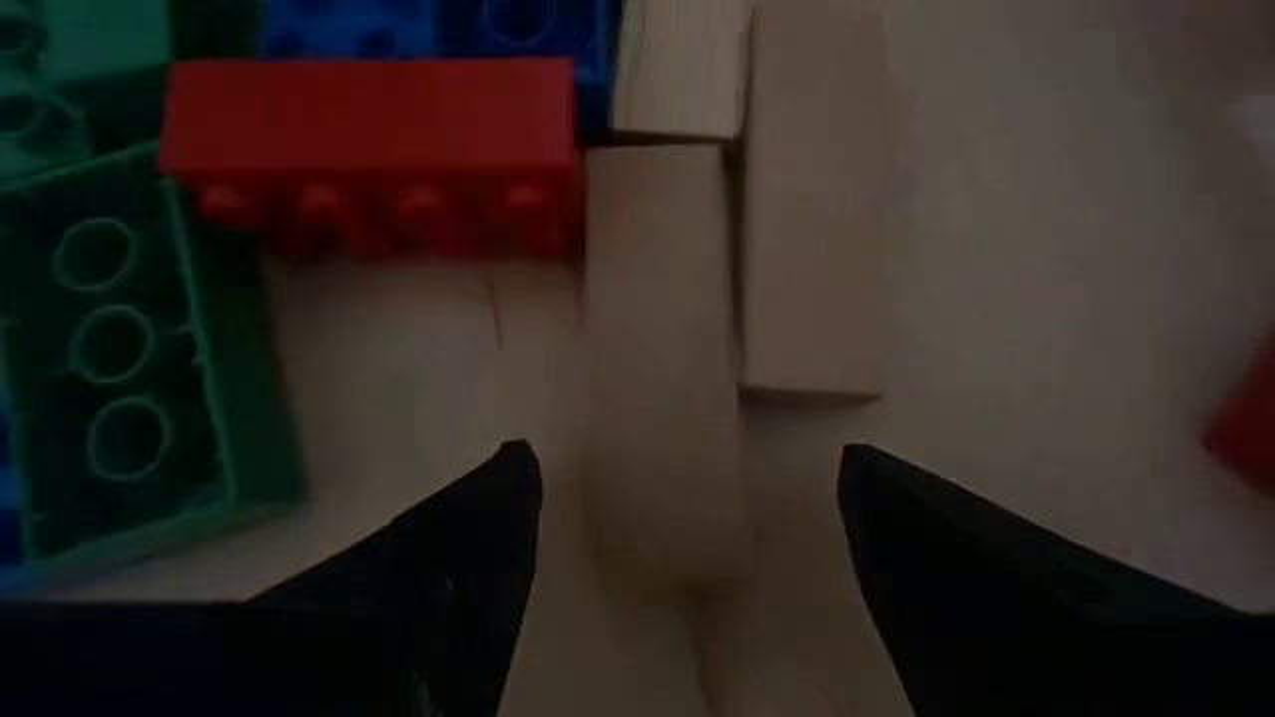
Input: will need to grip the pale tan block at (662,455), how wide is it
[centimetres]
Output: It measures about 2.5 cm.
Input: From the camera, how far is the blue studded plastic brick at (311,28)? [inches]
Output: Looks like 4.5 in.
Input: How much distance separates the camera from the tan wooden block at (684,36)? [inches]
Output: 4.7 in from the camera.
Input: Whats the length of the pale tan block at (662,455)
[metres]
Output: 0.077 m.
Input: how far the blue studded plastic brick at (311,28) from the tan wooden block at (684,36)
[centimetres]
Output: Around 6.7 cm.
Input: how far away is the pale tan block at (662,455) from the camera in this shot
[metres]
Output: The pale tan block at (662,455) sits about 0.109 m away.
